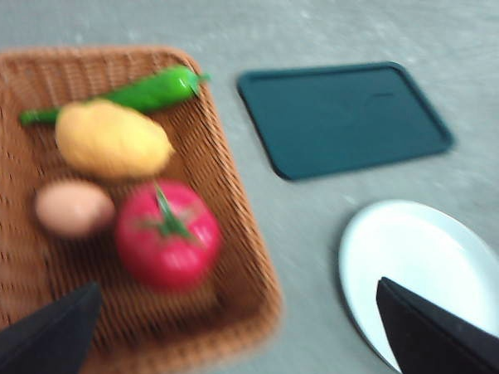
1. Measuring each object's horizontal distance from the right edge of the image, which is farther, the egg at (72, 207) or the green pepper at (176, 83)?
the egg
2. Is the egg at (72, 207)'s pixel column index in the image higher than the green pepper at (176, 83)'s?
no
3. Which way should the wicker basket at (152, 336) slide to reach the nearer side edge of the photo, left or right?
left
4. Which is nearer to bumping into the top border of the picture: the egg at (72, 207) or the green pepper at (176, 83)?
the green pepper
